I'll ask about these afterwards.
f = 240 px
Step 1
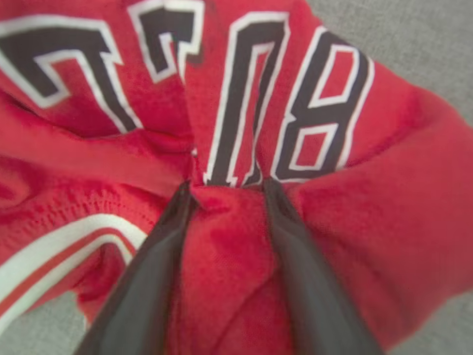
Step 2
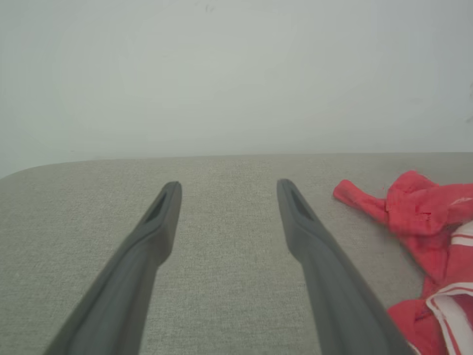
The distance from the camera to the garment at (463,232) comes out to 22.1 cm.
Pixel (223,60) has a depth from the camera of 53.7 cm.
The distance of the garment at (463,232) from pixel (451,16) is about 59.6 cm.
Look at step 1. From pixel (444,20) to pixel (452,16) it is 0.4 cm.
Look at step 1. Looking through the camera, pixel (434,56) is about 9.0 cm away.
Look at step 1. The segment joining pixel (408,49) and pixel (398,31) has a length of 0.9 cm.
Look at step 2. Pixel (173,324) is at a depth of 20.4 cm.
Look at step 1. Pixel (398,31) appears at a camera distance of 9.2 cm.
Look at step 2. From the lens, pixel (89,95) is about 55.7 cm away.
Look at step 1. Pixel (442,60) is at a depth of 8.9 cm.
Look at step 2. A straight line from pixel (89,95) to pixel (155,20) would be 23.1 cm long.
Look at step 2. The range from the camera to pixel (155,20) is 48.7 cm.
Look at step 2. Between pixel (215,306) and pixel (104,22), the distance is 57.0 cm.
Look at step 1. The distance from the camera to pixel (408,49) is 9.2 cm.
